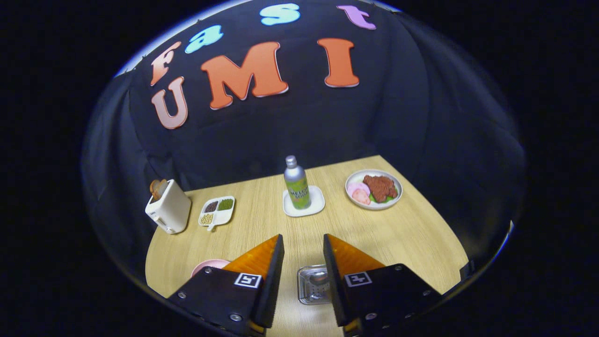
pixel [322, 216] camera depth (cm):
46
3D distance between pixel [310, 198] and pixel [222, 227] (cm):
35
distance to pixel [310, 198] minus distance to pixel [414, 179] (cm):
-33
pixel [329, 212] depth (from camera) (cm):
46
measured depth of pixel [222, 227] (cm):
47
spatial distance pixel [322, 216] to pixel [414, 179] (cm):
81
